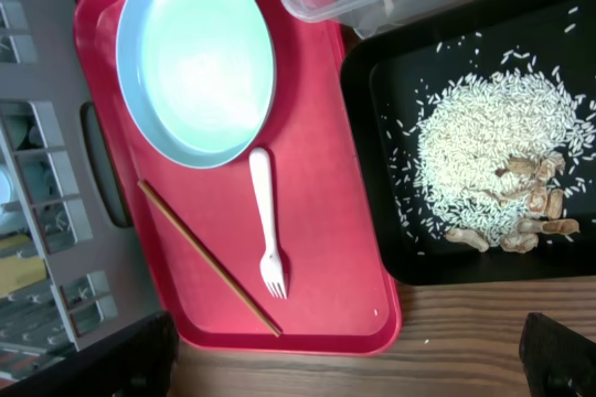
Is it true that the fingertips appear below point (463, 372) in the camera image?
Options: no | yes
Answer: no
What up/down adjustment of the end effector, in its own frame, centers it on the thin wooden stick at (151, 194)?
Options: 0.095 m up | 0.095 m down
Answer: 0.095 m down
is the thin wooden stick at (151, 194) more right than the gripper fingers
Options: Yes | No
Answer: No
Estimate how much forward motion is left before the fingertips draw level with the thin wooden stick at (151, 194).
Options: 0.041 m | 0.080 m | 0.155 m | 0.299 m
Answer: 0.299 m
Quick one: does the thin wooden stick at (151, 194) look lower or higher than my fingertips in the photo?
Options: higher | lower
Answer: higher
